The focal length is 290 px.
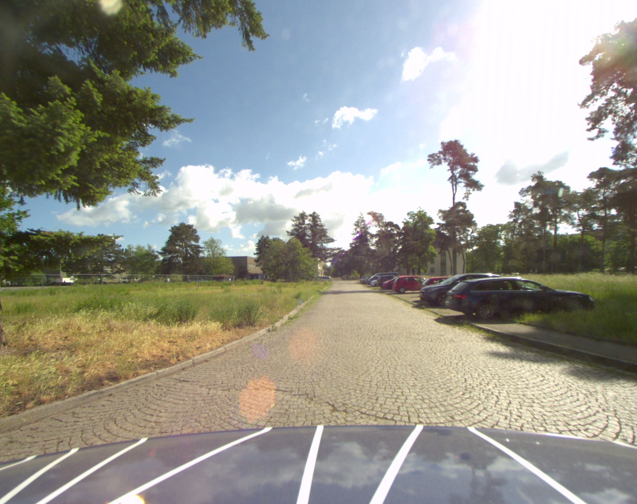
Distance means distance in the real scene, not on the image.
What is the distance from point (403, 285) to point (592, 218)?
51.4m

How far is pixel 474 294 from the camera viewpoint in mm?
10008

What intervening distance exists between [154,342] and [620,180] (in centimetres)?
7201

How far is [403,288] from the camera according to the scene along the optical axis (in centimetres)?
2469

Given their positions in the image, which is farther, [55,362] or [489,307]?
[489,307]

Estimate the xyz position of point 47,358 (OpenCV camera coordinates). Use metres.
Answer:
(-4.72, 1.87, 5.00)

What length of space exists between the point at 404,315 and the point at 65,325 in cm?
1127

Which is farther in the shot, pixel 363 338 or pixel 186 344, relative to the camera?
pixel 363 338

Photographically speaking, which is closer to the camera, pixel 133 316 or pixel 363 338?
pixel 363 338

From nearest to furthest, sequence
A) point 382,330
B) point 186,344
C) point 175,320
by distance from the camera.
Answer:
1. point 186,344
2. point 382,330
3. point 175,320

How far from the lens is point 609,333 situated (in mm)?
6641

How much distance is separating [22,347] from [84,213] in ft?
8.81

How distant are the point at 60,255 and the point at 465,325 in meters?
11.0

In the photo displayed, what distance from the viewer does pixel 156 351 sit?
5770mm

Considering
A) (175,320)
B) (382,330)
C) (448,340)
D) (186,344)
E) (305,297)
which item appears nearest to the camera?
(186,344)

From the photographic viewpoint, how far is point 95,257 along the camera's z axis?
5.81m

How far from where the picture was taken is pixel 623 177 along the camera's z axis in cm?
4974

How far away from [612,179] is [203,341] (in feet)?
229

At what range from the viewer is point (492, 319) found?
978cm

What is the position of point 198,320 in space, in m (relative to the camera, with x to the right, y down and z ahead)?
(-4.18, 2.42, 10.09)

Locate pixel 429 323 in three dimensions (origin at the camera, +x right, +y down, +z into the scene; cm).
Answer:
(393, 258, 1020)

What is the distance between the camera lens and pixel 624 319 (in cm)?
725

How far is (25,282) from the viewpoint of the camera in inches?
213
